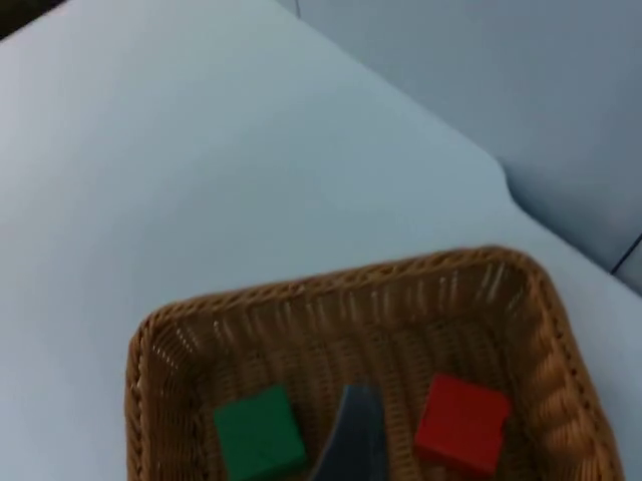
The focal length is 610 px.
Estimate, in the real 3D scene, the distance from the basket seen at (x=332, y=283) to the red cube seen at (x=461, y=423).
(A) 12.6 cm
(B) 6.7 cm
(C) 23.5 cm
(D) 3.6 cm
(A)
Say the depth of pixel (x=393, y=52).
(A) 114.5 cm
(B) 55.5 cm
(B)
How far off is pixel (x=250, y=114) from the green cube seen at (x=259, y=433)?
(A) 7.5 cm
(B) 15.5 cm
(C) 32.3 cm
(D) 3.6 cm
(C)
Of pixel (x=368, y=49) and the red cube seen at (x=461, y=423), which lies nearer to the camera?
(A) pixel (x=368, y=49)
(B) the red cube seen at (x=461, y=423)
(B)
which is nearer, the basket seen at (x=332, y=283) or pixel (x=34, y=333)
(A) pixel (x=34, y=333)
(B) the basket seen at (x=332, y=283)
(B)
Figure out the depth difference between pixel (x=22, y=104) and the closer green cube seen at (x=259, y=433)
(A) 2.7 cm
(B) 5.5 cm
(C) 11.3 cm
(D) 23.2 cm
(D)
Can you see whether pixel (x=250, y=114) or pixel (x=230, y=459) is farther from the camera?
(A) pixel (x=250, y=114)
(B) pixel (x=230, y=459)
(A)
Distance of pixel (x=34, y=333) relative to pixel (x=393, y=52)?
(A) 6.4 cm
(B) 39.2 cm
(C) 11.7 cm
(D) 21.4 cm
(B)
